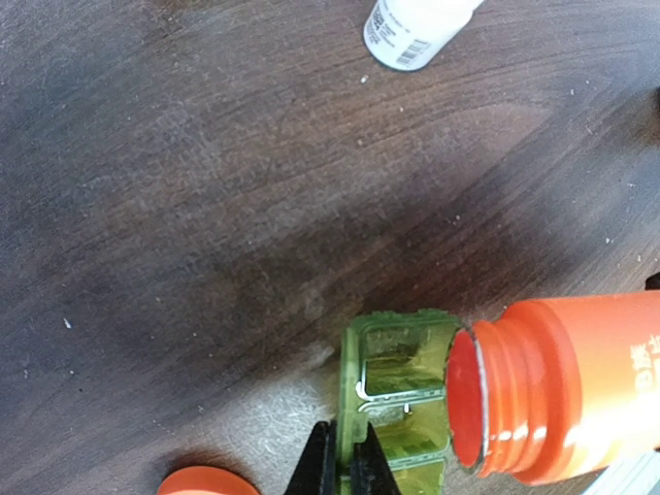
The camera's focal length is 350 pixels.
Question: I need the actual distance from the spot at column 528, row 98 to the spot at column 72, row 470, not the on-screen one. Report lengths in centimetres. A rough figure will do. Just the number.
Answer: 30

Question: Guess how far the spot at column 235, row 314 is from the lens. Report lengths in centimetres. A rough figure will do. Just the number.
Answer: 13

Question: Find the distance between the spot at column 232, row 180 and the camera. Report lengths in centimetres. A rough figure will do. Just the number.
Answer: 12

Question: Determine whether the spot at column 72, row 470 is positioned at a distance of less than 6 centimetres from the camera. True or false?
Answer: false

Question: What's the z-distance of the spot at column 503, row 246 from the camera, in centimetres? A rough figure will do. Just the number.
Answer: 15

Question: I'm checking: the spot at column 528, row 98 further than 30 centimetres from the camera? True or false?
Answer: false

